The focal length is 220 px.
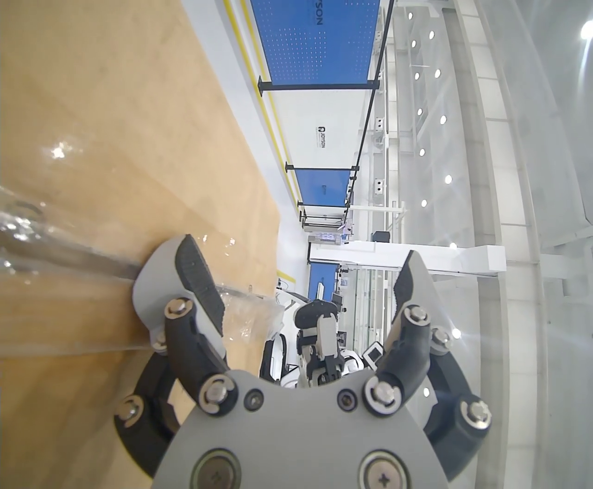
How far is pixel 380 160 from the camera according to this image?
622.2cm

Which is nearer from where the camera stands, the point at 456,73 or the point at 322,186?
the point at 322,186

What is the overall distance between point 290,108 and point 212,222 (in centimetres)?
276.0

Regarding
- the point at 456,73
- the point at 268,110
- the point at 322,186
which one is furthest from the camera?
the point at 456,73

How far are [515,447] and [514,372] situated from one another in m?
1.344

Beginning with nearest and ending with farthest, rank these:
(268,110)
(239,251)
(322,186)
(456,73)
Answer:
(239,251)
(268,110)
(322,186)
(456,73)

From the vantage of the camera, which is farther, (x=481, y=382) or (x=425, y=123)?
(x=425, y=123)

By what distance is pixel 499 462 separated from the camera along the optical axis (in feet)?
11.577

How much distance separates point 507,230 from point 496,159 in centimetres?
148.7

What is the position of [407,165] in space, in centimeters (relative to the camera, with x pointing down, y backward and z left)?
(-228.3, -630.5, -303.1)

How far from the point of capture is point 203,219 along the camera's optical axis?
0.138 metres

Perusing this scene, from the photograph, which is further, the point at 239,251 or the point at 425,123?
the point at 425,123

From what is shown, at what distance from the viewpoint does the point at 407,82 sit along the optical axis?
20.571 ft

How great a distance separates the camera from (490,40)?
460.9 cm

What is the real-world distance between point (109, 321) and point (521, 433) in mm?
6183

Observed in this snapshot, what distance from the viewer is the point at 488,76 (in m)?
4.584

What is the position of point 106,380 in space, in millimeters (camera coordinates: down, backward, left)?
(52, -79, 75)

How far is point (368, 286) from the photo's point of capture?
7491mm

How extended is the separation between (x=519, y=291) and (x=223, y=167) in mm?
5693

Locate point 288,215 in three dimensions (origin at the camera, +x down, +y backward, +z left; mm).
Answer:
(-567, -4221, 241)

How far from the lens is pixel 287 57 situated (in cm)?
187.8

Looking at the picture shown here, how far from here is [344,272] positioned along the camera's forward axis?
7317 mm

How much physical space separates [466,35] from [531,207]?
14.701 ft
